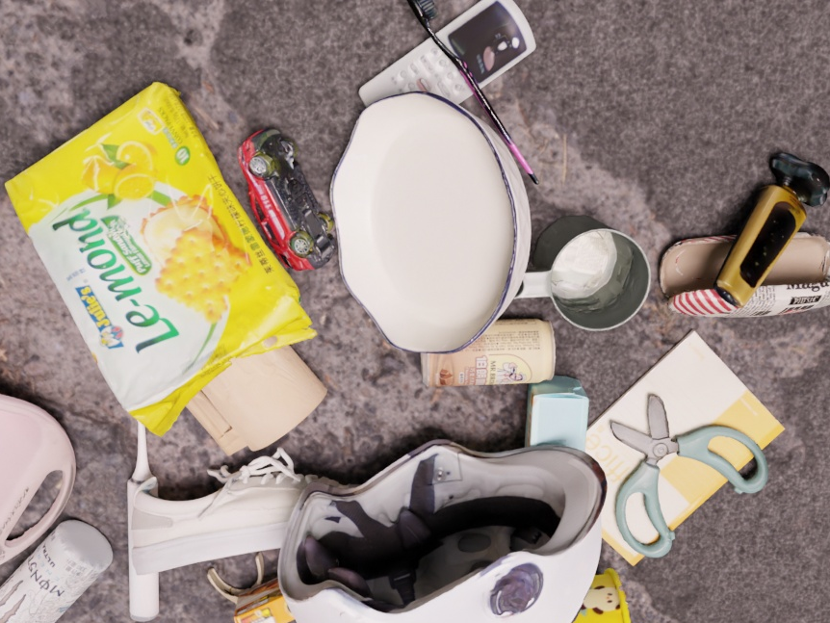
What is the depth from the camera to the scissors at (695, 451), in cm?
85.7
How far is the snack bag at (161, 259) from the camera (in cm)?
68.9
